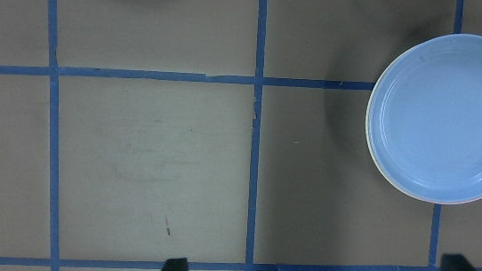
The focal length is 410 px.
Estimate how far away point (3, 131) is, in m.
0.496
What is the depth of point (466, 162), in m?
0.524
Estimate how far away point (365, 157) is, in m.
0.528
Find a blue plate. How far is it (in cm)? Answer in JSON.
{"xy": [453, 109], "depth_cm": 51.6}
